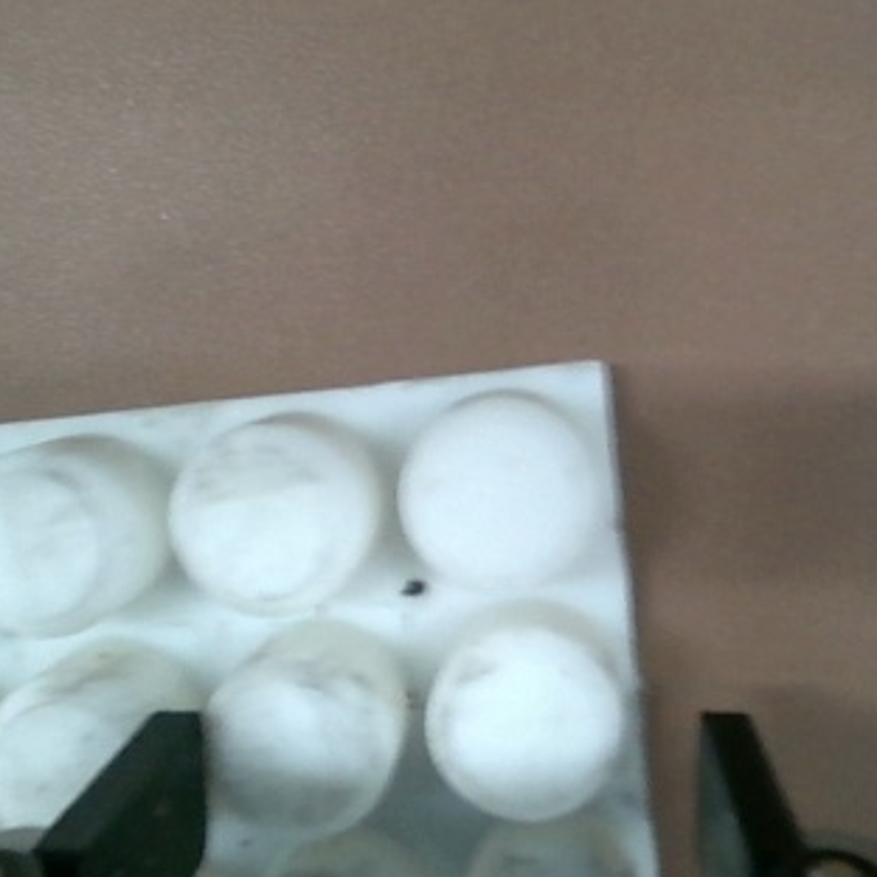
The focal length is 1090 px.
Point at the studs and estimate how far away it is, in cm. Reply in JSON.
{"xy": [498, 706], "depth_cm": 15.4}
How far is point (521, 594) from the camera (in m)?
0.16
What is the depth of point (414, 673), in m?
0.17
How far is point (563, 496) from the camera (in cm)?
15.1
